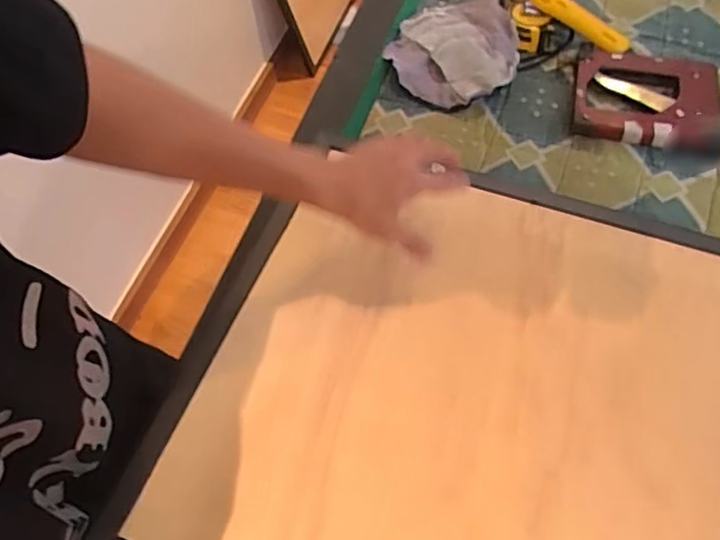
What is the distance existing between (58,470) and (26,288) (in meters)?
0.149

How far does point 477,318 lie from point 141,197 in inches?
36.40

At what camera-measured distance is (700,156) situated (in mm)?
631

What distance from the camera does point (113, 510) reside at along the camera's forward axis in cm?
46.5

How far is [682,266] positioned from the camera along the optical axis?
22.30 inches

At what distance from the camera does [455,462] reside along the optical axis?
479 millimetres

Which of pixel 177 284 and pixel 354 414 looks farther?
pixel 177 284

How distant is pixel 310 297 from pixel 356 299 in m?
0.043

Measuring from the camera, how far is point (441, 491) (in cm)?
46.8

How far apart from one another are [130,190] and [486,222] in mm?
889

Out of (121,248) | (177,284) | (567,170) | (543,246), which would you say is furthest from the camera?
(177,284)

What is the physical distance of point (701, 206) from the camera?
61.4cm

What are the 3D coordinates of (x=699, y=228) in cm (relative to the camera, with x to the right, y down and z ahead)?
(34.4, -4.2, 59.8)

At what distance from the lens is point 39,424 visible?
0.364 meters

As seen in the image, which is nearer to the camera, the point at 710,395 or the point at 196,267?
the point at 710,395

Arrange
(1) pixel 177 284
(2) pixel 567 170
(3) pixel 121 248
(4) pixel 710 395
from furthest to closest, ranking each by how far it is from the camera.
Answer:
(1) pixel 177 284 → (3) pixel 121 248 → (2) pixel 567 170 → (4) pixel 710 395

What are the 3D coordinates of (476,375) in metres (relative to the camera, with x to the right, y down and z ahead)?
(0.101, 0.092, 0.514)

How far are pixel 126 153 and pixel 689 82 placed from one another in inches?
23.80

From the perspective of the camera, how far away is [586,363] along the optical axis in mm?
511

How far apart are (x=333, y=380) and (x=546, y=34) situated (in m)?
0.491

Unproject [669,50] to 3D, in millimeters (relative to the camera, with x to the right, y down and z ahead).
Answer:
(377, -266, 719)

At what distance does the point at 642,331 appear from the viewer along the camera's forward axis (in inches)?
20.61

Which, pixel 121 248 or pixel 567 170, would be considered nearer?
pixel 567 170
